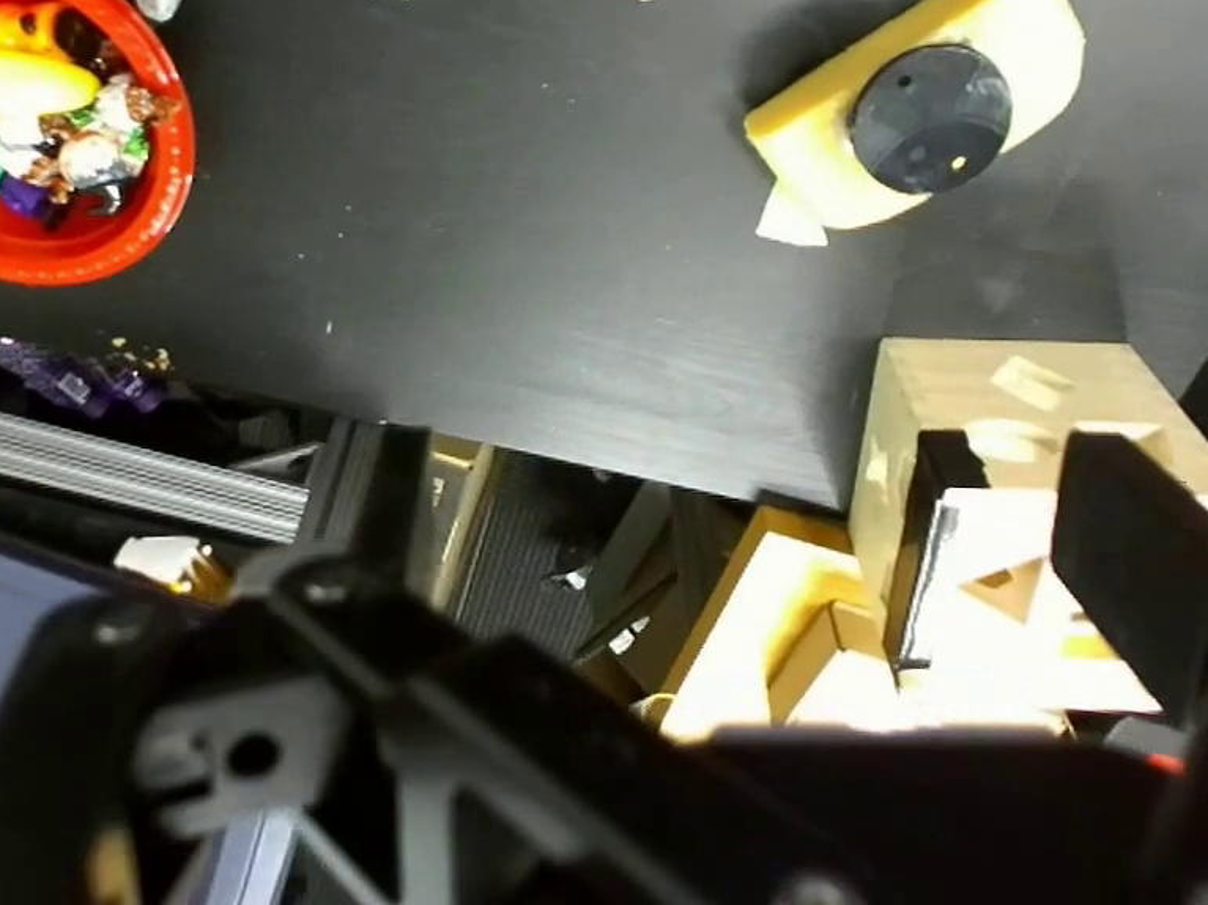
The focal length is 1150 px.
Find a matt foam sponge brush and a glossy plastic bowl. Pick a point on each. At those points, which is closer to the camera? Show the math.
Matt foam sponge brush: pixel (1024, 29), depth ≈ 52.4 cm
Glossy plastic bowl: pixel (49, 255), depth ≈ 59.0 cm
Comparison: 52.4 < 59.0
Answer: matt foam sponge brush
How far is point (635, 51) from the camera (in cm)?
58.2
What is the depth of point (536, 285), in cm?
65.0
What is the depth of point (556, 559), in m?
1.598
